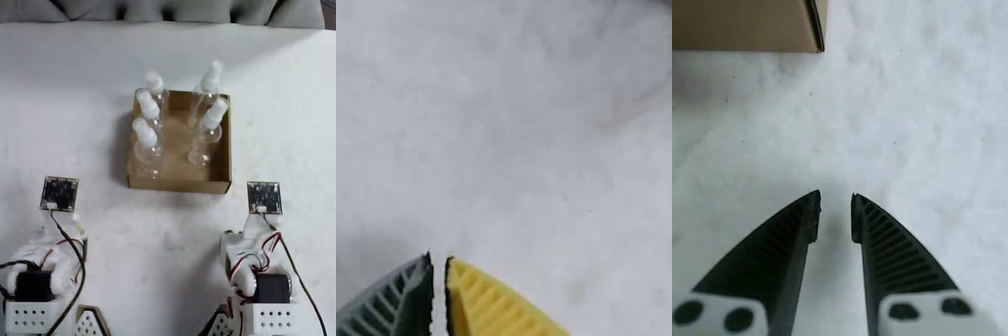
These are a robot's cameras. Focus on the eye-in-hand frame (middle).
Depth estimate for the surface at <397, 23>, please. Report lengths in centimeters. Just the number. 15
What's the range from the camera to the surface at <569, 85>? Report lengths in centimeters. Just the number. 15
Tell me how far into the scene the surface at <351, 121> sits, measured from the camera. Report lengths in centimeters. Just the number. 14
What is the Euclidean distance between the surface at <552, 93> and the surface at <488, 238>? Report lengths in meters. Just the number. 0.05
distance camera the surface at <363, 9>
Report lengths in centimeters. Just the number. 15
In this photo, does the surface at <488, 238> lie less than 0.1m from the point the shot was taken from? No
